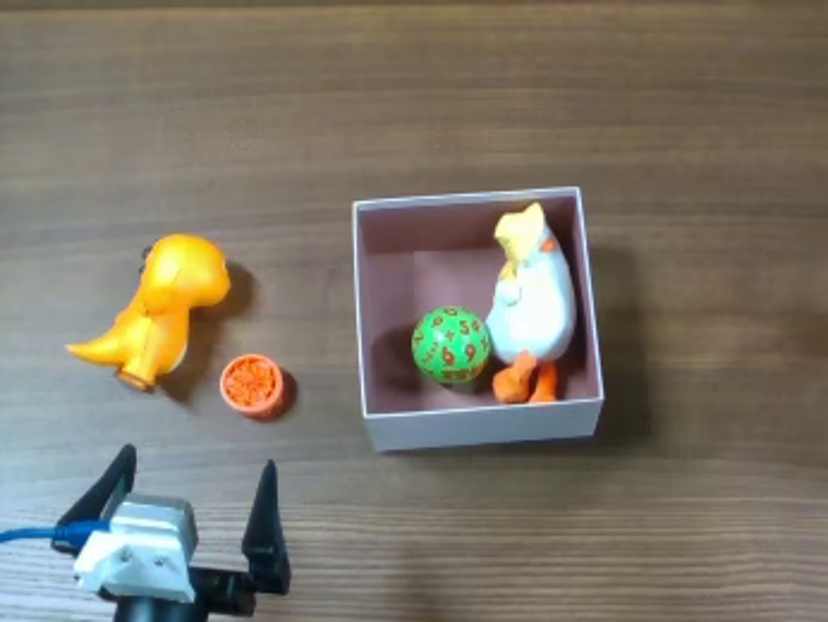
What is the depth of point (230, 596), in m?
0.69
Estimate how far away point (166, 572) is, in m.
0.69
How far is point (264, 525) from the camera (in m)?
0.70
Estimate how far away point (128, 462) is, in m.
0.75
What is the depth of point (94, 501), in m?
0.71
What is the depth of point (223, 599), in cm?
69.5
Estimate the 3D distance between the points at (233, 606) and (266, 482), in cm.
8.4
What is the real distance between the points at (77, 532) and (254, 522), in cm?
11.1
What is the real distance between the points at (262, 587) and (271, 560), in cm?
4.9
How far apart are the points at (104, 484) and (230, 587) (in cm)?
11.8
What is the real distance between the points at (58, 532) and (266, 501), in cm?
13.1
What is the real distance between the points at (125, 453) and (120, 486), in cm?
2.5
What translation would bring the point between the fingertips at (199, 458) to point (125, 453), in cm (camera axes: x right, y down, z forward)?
-4.8, -0.3, -0.9
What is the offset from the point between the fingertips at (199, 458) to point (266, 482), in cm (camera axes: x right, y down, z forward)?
5.0, 1.5, -2.0
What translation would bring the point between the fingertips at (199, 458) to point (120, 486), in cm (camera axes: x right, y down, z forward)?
-5.4, 2.0, -0.1
